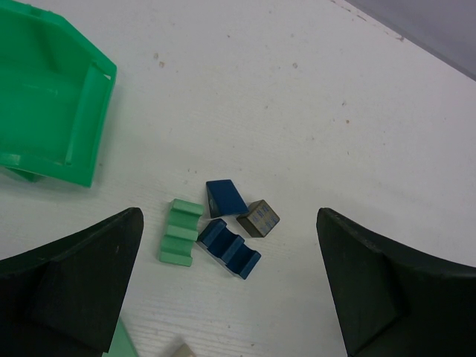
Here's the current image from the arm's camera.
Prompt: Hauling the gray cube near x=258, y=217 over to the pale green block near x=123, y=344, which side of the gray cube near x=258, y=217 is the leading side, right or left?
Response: left

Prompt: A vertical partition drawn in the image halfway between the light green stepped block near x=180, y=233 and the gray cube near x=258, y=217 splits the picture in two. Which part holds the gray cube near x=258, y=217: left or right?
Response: right

